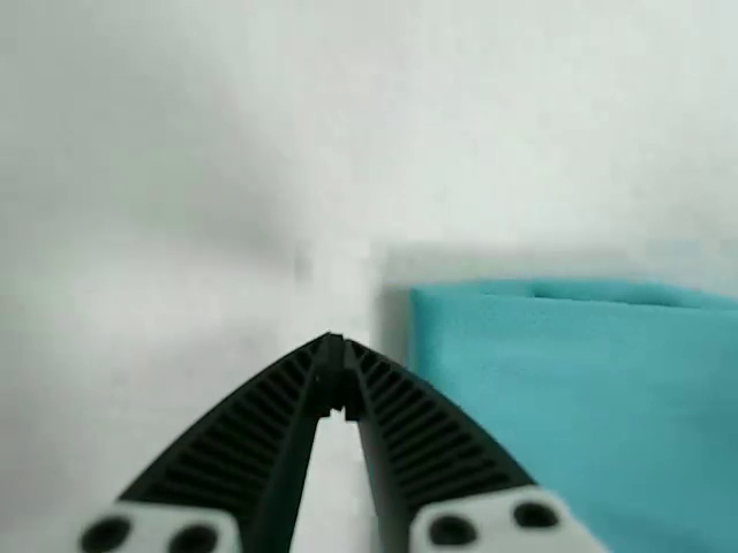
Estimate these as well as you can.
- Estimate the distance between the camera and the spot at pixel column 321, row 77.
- 13.6 centimetres
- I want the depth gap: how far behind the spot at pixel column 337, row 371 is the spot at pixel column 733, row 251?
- 4.1 centimetres
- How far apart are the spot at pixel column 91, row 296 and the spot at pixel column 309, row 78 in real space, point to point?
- 8.7 centimetres
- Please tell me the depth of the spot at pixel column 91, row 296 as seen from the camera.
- 15.1 centimetres
